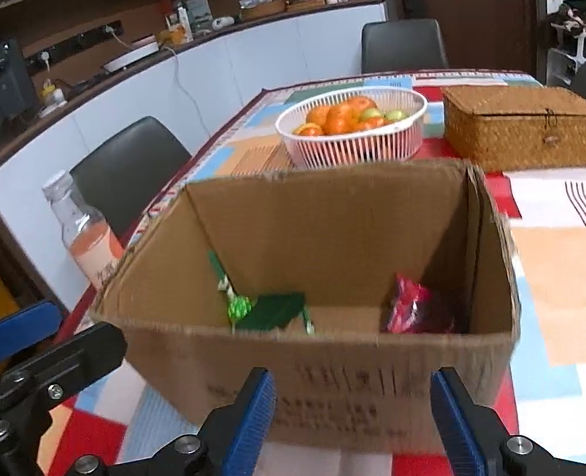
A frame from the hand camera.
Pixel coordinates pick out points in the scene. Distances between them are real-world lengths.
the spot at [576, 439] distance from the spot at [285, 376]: 22.3 centimeters
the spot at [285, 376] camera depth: 16.2 centimeters
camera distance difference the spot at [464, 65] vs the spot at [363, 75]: 93.7 centimeters
